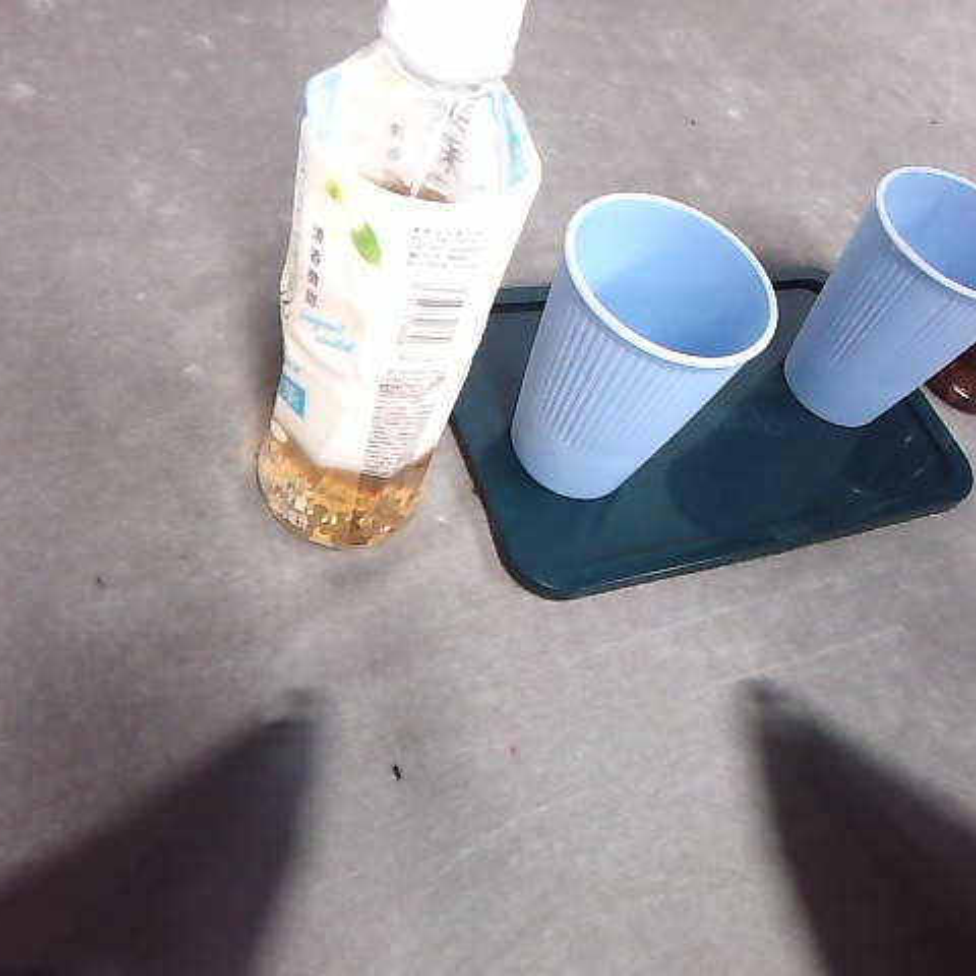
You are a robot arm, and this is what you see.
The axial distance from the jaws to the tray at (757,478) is 31 centimetres.
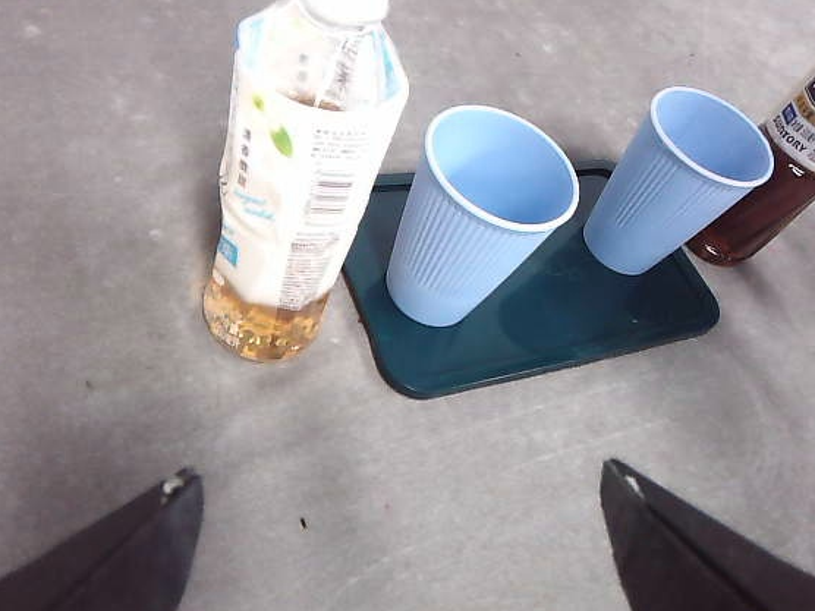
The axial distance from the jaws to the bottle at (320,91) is 14 centimetres.
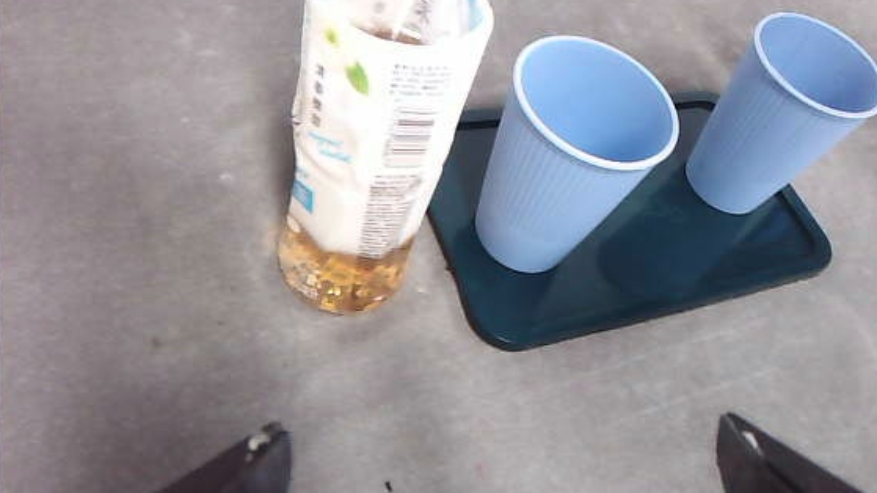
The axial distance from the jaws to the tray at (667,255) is 31 centimetres.
